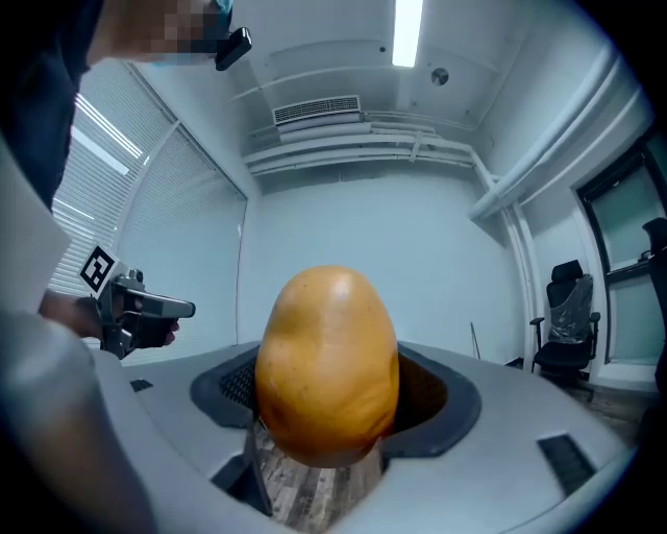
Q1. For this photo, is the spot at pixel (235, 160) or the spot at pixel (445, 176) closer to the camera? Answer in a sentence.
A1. The spot at pixel (235, 160) is in front.

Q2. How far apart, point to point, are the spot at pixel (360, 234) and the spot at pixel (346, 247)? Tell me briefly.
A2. Around 23 cm.

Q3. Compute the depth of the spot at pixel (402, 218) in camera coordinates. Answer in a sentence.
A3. I'd say 177 cm.

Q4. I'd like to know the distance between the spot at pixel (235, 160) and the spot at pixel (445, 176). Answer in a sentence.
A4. It's about 282 cm.

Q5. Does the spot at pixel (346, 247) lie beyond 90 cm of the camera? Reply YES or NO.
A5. YES

